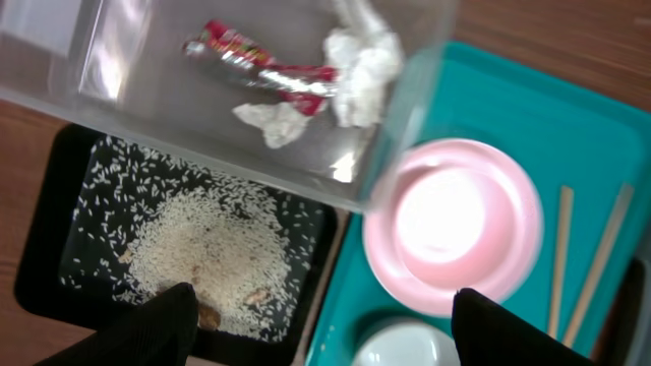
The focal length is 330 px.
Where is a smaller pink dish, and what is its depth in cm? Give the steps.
Location: (453, 232)
Opposite edges: (406, 305), (506, 155)
Apparent size = √((506 - 406)² + (305 - 155)²) = 180 px
Real size ≈ 18.4 cm
Distance from the camera = focal length × real size / apparent size = 330 × 18.4 / 180 = 33.7 cm
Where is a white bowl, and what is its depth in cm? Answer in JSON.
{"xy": [408, 344], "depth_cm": 36.5}
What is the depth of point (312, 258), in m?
0.355
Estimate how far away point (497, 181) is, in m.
0.336
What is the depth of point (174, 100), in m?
0.329
